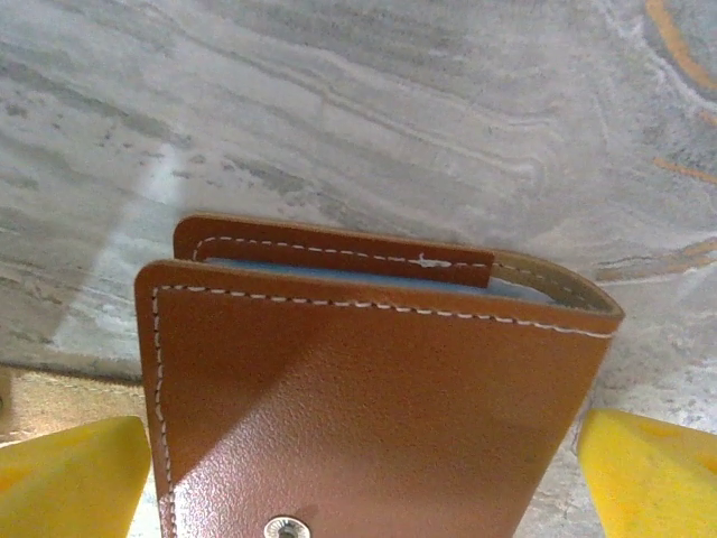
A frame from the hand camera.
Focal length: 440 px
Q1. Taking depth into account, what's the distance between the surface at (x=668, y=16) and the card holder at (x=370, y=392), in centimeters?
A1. 7.4 cm.

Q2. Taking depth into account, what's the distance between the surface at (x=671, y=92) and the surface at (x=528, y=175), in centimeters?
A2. 2.5 cm.

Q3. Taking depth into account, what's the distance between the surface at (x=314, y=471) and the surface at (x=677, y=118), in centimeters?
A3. 8.6 cm.

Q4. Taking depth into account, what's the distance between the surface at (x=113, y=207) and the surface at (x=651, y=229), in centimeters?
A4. 9.8 cm.

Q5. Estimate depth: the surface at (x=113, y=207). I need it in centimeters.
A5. 7.9 cm.

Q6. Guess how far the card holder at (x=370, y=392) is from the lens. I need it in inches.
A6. 2.8 in.

